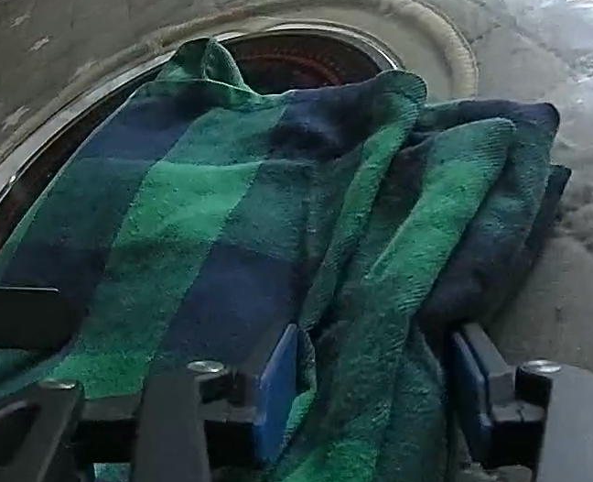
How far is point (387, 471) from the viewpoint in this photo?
0.416 feet

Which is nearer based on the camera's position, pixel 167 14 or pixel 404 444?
pixel 404 444

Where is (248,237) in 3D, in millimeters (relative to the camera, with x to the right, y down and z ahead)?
(-14, -1, 198)

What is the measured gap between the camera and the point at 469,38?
280mm

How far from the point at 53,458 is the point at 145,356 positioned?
98 millimetres

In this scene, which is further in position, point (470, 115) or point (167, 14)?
point (167, 14)

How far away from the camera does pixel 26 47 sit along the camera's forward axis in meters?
0.56

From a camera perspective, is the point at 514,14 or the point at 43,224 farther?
the point at 514,14

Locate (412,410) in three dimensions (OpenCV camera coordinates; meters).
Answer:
(0.023, 0.034, 0.134)

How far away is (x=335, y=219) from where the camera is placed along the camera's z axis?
189 millimetres

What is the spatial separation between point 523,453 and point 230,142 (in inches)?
6.65

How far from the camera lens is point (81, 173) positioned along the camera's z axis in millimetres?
240

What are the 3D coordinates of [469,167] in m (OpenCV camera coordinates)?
(0.044, -0.019, 0.171)

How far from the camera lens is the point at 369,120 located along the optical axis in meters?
0.21

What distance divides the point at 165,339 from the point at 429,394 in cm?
7.1

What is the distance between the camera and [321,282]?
0.17 meters

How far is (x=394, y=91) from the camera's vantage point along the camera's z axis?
0.714ft

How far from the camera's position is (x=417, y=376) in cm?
14.0

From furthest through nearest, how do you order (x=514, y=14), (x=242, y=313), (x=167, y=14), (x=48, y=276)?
(x=167, y=14) → (x=514, y=14) → (x=48, y=276) → (x=242, y=313)

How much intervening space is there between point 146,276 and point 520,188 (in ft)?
0.36

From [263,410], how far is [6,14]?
751 mm

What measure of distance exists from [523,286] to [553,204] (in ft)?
0.11

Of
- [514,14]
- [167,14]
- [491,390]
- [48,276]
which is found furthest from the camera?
[167,14]
